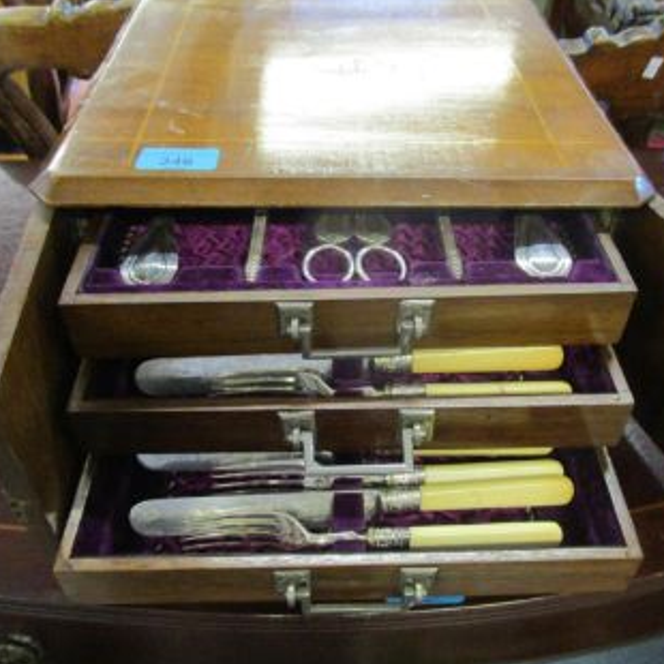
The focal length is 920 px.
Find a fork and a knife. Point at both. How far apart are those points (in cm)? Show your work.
Fork: pixel (373, 536), depth: about 47.1 cm
Knife: pixel (373, 502), depth: about 49.3 cm
Difference across the image: about 1.3 cm
Depth difference = 49.3 - 47.1 = 2.2 cm
Distance = sqrt(difference across the image^2 + depth difference^2) = sqrt(1.3^2 + 2.2^2) = 2.6 cm
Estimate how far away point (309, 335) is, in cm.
46.0
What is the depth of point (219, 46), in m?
0.548
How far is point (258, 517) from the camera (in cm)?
47.5
